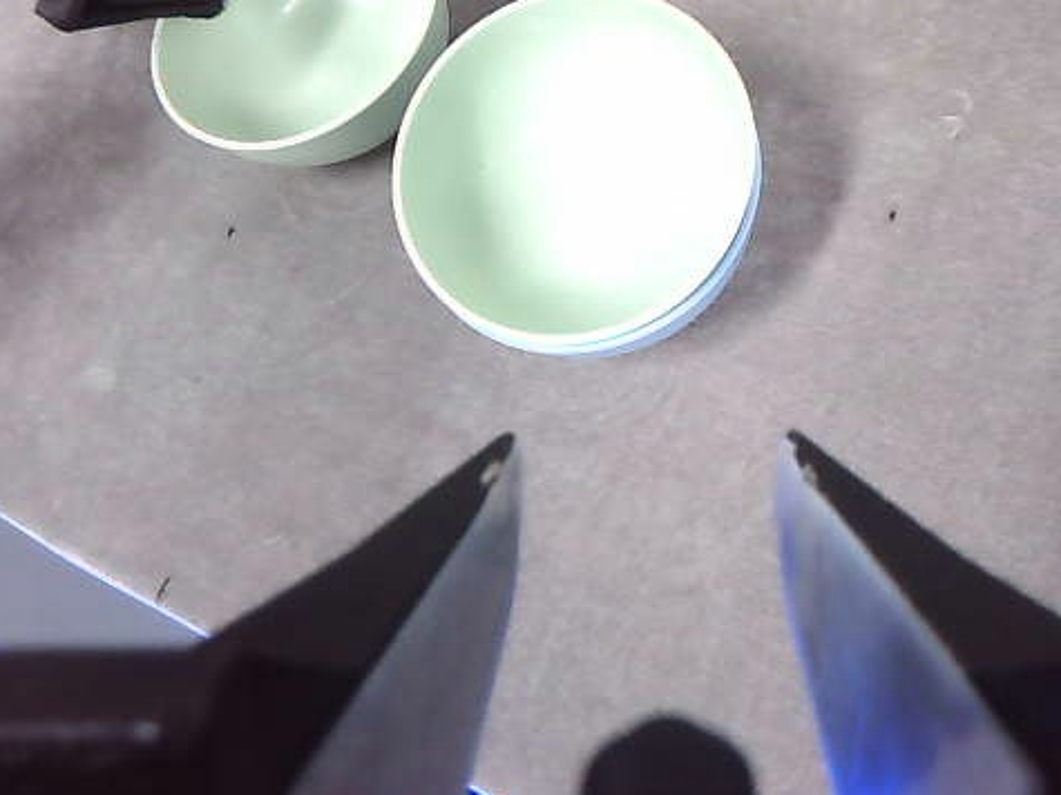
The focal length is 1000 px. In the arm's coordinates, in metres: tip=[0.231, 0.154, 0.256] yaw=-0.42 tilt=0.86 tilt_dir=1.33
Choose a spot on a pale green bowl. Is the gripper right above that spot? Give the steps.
Pale green bowl: at (572, 177)
Where the gripper would land: (784, 657)
Gap right in the image ~ -0.080 m
Gap up in the image ~ 0.191 m
Image right, in the arm's axes = (cos(yaw), sin(yaw)) = (cos(-0.42), sin(-0.42)) = (0.913, -0.408)
Image up, in the arm's axes = (-sin(yaw), cos(yaw)) = (0.408, 0.913)
Move = gap right * image right + gap up * image up = -0.080 * (0.913, -0.408) + 0.191 * (0.408, 0.913) = (0.005, 0.207) m
New position = tip + move = (0.231, 0.154) + (0.005, 0.207) = (0.236, 0.361) m
Distance to move = sqrt(0.005**2 + 0.207**2) = 0.207 m
Lined up (within 0.02 m)? 0.207 >= 0.02, so no
